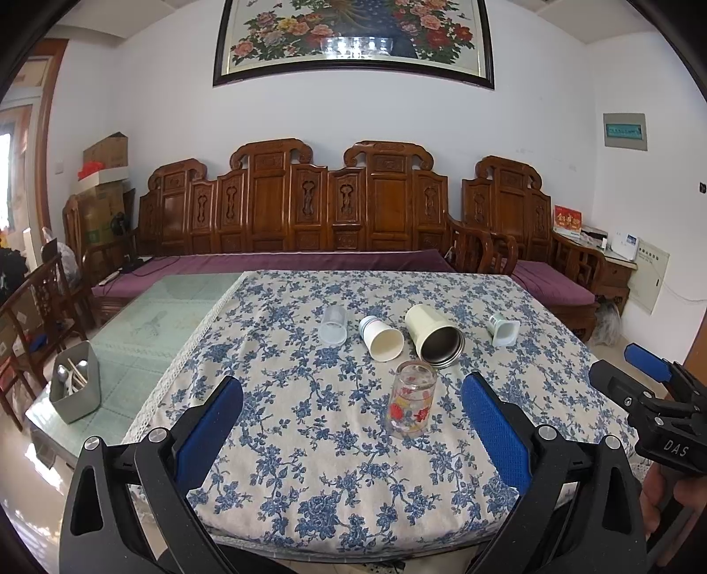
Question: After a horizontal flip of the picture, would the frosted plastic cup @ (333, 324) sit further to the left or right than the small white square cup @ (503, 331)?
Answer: right

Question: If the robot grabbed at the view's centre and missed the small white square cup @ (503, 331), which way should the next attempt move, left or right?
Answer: right

